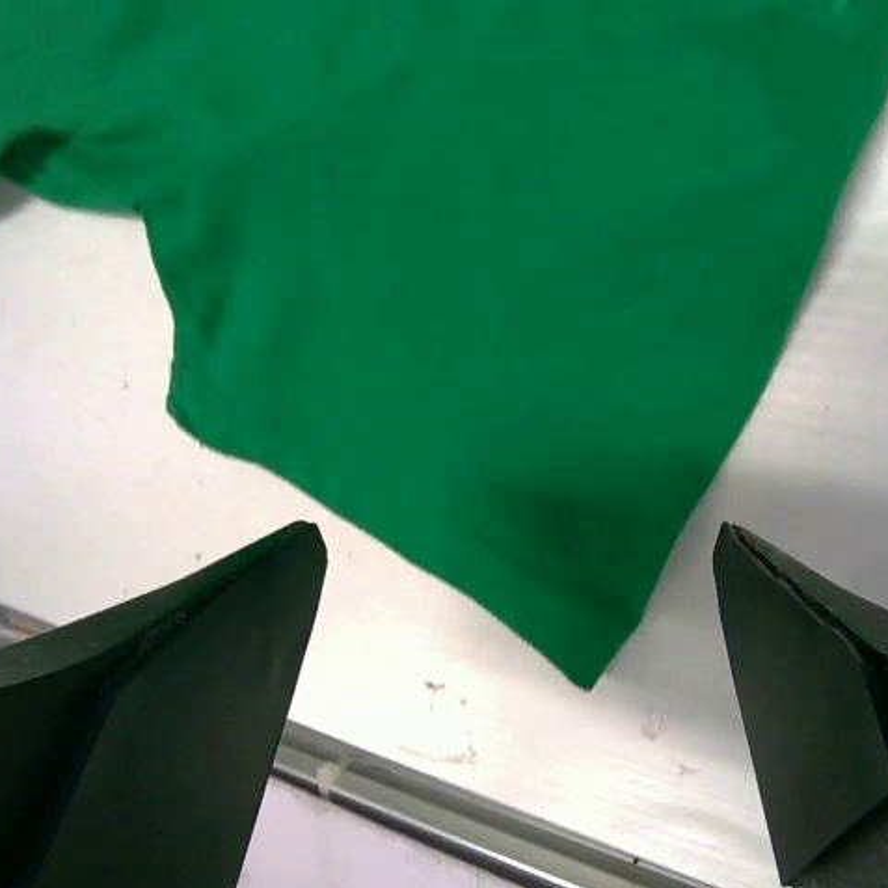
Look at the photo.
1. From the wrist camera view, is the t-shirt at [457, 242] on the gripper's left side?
Yes
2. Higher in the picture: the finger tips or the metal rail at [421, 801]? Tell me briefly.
In the picture, the finger tips appear higher than the metal rail at [421, 801].
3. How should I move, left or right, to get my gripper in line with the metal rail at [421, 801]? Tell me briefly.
From what I can see, left.
